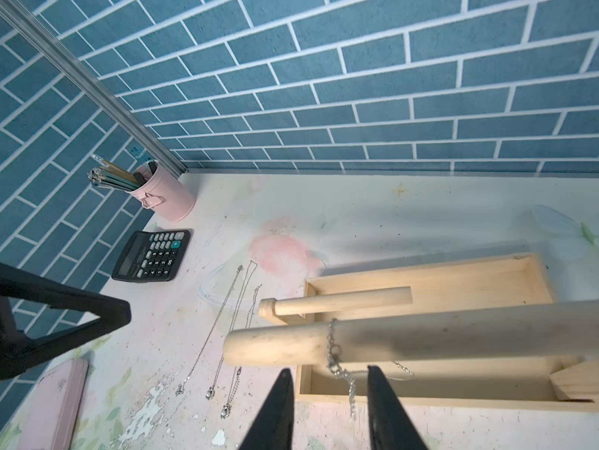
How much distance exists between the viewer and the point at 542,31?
254mm

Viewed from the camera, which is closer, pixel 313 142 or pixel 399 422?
pixel 399 422

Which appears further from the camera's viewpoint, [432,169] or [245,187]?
[245,187]

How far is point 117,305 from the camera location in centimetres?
17.0

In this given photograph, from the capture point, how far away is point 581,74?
26.6 centimetres

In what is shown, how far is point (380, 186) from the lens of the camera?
1.536ft

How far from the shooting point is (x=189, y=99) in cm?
57.6

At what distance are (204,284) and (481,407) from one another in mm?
475

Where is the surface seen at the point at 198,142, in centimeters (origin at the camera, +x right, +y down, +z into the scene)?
(-26.0, -20.0, 69.7)

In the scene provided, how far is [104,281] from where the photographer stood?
2.347ft

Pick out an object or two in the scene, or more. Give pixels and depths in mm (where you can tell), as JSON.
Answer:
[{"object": "necklace", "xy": [333, 352]}, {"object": "bar", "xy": [446, 339], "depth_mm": 100}]

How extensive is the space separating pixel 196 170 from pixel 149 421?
23.15 inches

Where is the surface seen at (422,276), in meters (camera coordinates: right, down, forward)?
(0.172, 0.067, 0.334)

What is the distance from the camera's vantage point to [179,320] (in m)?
0.50

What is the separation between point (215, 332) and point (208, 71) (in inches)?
17.31

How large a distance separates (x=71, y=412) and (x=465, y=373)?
64.3 cm

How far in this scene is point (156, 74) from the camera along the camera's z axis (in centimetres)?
55.1

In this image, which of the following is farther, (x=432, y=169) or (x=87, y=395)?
(x=87, y=395)
